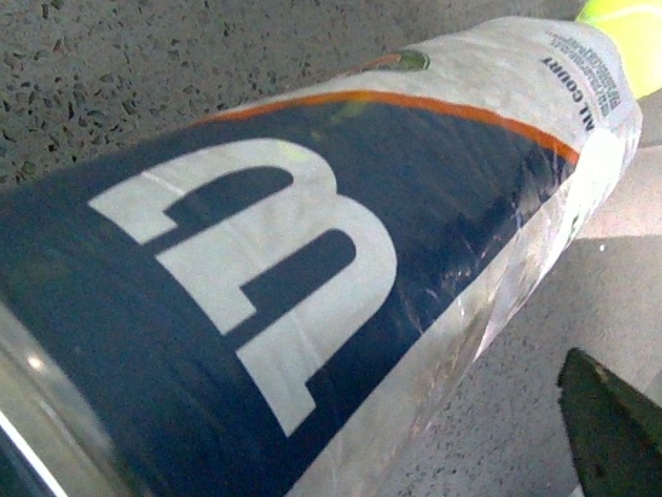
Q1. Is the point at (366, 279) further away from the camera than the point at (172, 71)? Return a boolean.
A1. False

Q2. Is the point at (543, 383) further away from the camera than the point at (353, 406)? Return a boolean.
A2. True

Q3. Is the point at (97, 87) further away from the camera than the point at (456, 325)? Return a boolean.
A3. True

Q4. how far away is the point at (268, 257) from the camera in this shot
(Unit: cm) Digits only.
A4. 7.3

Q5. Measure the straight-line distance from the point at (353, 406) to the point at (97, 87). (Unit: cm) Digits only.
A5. 9.2

